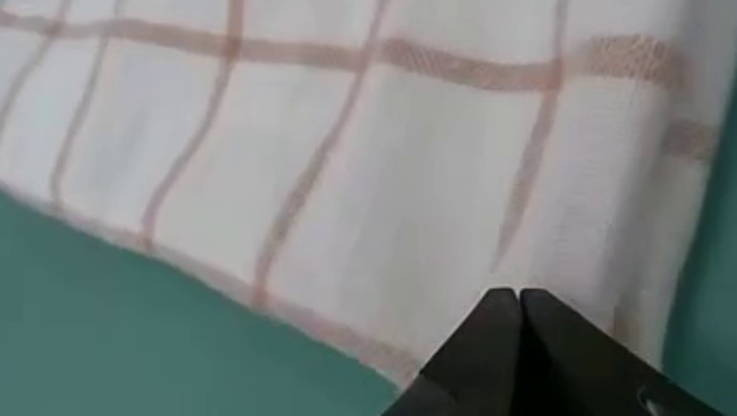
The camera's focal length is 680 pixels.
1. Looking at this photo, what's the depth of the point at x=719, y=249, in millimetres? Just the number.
112
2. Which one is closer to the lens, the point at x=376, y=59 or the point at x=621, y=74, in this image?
point at x=621, y=74
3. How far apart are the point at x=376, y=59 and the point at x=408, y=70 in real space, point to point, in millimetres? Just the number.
10
